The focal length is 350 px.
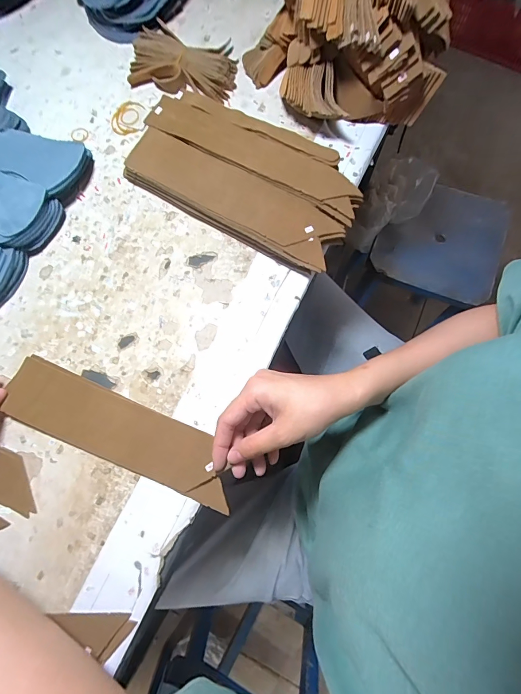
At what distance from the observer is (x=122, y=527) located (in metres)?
0.307

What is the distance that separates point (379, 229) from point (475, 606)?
0.664 m

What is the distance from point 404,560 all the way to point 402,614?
0.078 feet

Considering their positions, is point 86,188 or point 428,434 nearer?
point 428,434

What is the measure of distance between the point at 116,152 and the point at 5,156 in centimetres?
11.4

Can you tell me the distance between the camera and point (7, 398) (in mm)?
330

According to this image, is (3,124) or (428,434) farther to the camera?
(3,124)

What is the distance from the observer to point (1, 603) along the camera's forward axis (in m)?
0.237

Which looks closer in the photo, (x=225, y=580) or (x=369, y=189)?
(x=225, y=580)

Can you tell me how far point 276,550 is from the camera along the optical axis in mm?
462

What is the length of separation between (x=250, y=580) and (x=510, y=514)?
1.310 ft

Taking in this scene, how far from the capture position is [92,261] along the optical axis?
0.377 meters

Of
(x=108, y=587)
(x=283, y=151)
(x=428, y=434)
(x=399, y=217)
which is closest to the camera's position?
(x=428, y=434)

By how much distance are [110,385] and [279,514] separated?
28.5 centimetres

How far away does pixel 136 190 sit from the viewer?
0.396 meters

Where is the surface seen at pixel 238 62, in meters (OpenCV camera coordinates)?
(-0.028, -0.353, 0.434)

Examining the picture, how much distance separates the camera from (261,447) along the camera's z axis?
28.3 centimetres

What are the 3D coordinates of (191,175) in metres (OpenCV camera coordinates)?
(-0.071, -0.177, 0.364)

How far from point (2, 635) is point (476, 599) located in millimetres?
275

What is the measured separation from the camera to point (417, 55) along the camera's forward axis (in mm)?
346

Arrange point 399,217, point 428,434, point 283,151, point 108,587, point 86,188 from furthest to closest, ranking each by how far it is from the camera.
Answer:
point 399,217 > point 86,188 > point 283,151 > point 108,587 > point 428,434

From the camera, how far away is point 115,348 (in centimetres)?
35.2

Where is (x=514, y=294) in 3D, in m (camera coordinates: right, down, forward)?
(0.225, -0.047, 0.312)
